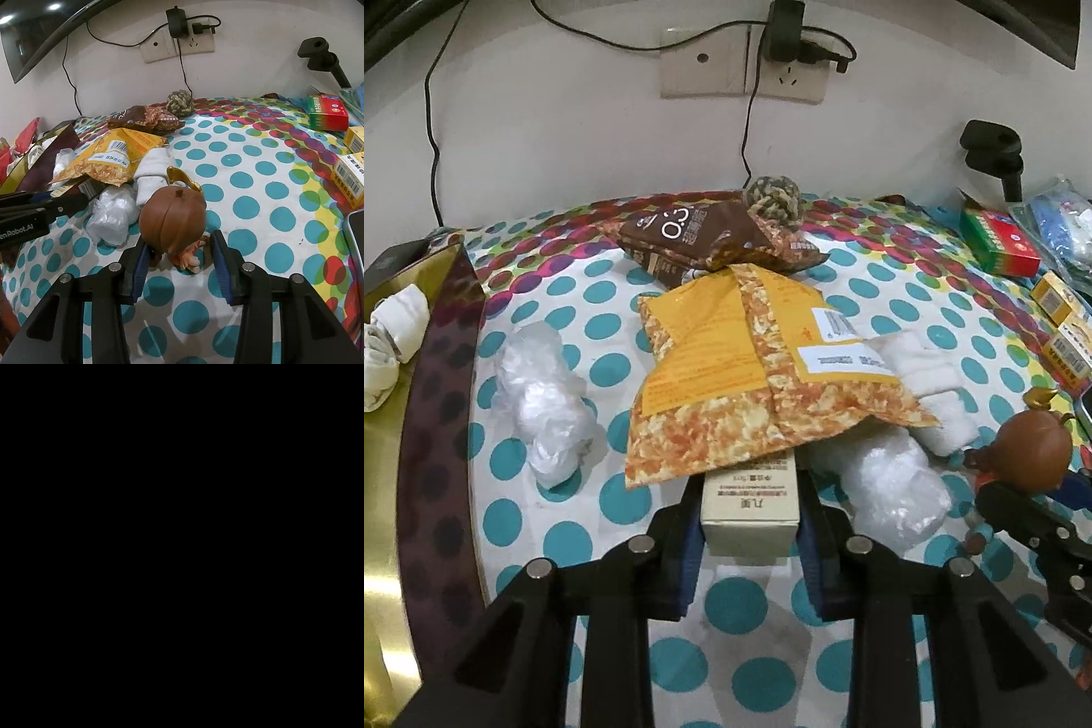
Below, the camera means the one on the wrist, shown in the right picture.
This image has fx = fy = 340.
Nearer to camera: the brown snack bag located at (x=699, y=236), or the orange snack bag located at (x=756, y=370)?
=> the orange snack bag
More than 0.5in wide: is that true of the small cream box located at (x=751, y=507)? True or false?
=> true
